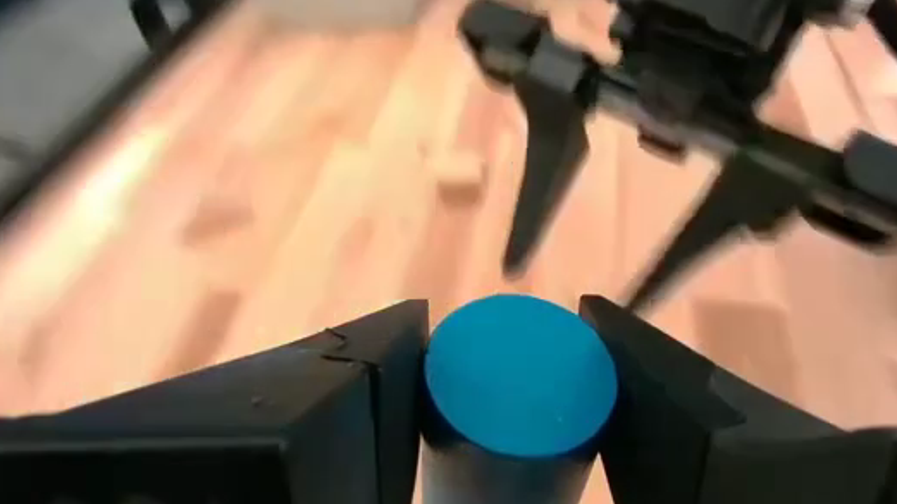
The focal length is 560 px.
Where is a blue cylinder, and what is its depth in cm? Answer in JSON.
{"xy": [519, 362], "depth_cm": 8.3}
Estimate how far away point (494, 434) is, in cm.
7.5
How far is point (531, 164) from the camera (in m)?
0.225
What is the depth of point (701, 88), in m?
0.200
